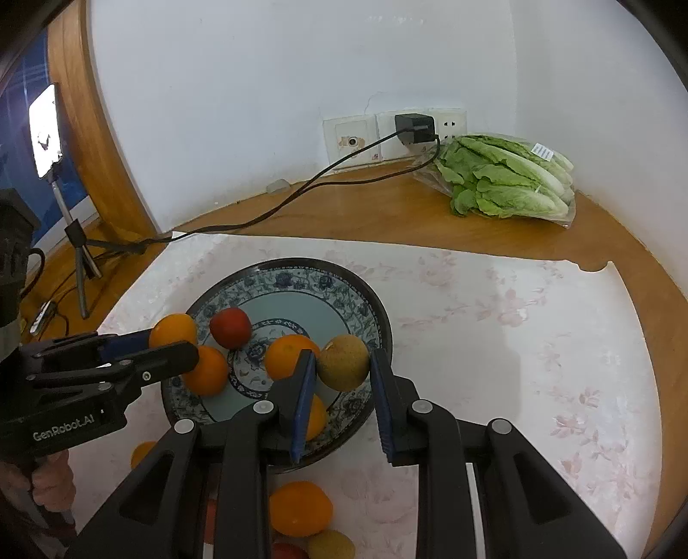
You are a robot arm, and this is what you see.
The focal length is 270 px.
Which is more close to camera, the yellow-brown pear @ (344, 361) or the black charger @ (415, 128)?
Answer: yellow-brown pear
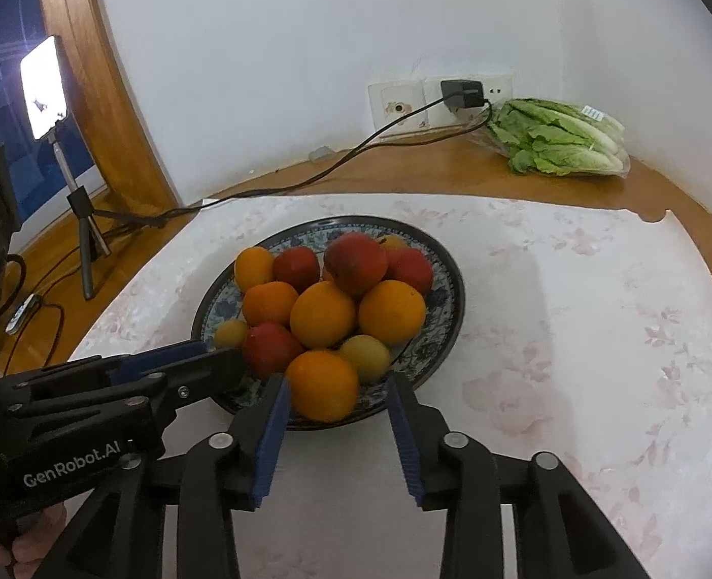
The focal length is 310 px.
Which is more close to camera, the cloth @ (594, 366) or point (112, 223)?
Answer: cloth @ (594, 366)
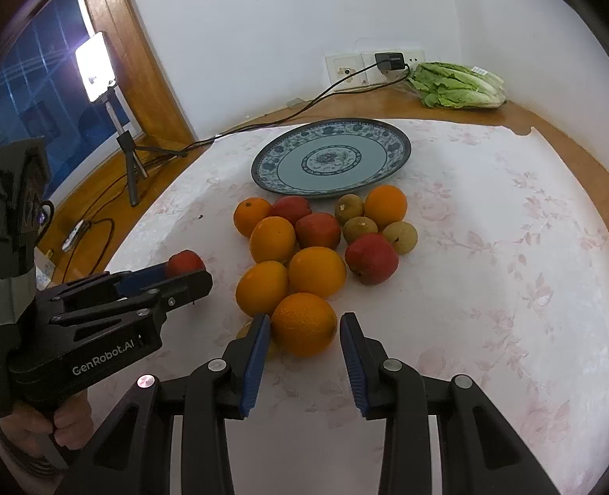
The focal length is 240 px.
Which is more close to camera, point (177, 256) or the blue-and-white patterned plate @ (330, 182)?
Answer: point (177, 256)
